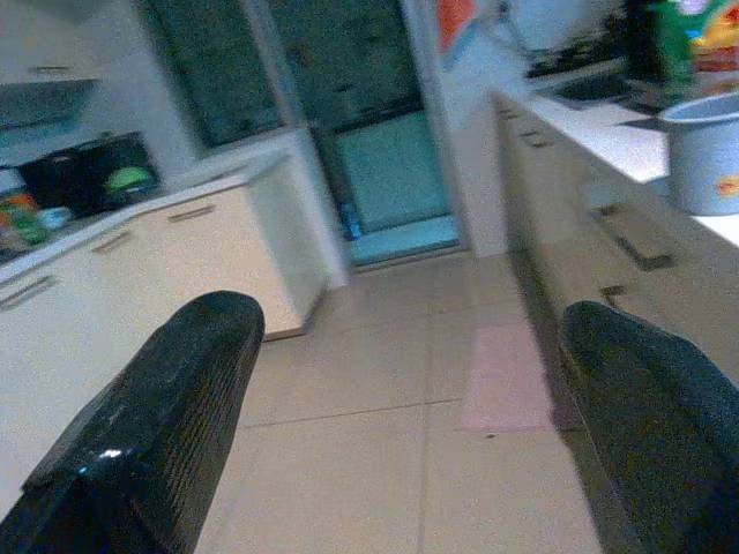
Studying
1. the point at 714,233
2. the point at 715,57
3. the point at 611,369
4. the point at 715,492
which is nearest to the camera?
the point at 715,492

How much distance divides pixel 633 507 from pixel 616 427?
12 millimetres

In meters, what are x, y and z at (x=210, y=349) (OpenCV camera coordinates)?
(-0.026, 0.012, 0.075)

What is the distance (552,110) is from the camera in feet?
3.187

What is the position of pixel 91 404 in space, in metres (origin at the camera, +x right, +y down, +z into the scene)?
(-0.038, 0.017, 0.063)

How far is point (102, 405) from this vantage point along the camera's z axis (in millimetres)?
62

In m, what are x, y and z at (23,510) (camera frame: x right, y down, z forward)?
(-0.040, 0.027, 0.053)

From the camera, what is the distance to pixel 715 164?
363 mm

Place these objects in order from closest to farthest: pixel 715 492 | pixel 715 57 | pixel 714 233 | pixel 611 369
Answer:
pixel 715 492 < pixel 611 369 < pixel 714 233 < pixel 715 57

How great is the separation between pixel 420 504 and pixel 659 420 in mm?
1098

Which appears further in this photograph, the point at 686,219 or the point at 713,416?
the point at 686,219

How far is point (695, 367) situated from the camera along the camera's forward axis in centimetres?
6.9

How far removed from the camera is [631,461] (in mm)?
76

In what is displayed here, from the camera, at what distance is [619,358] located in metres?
0.079

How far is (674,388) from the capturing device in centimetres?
6.6

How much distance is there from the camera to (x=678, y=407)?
0.065 metres

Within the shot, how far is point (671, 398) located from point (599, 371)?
0.020 m

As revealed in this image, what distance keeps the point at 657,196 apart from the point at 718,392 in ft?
1.491

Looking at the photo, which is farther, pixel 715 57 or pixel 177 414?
pixel 715 57

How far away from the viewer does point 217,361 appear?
0.252 ft

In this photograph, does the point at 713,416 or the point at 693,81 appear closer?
the point at 713,416

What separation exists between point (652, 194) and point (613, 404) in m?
0.457
